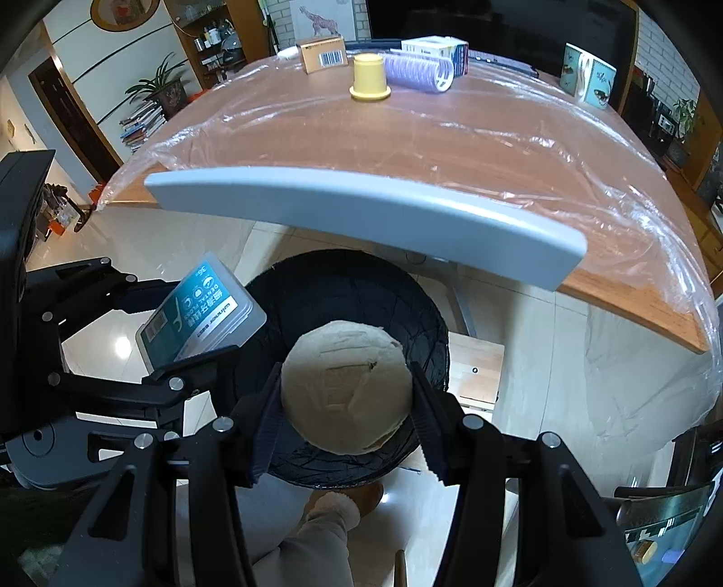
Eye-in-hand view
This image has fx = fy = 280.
If I'm looking through this camera, how far away is the point at 375,184 (cm)? Answer in JSON.
Answer: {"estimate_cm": 11.5}
Could you check which is nearer to the camera, the point at 399,399 or the point at 138,341? Answer in JSON.
Answer: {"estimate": "point at 399,399"}
The point at 116,226 — depth (cm)? Answer in JSON.
Answer: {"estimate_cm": 111.9}
What depth does the camera see the point at 563,419 at (cm)? Answer in JSON.
Answer: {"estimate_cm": 68.4}
Report the depth value at the point at 163,113. [cm] Answer in JSON.
Answer: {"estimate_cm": 105.9}
